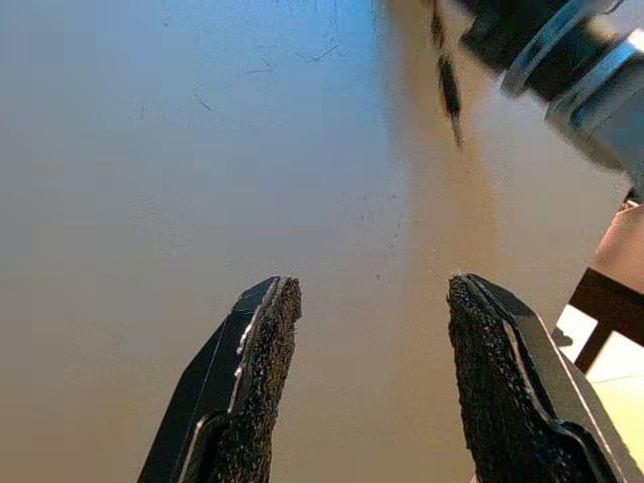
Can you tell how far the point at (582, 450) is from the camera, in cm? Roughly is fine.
6 centimeters

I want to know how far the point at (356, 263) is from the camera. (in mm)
393 millimeters

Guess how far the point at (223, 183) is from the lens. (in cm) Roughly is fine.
31 centimeters

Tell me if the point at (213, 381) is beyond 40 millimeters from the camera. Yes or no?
Yes

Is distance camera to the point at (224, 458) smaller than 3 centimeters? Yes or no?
No

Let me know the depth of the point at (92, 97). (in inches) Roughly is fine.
10 inches

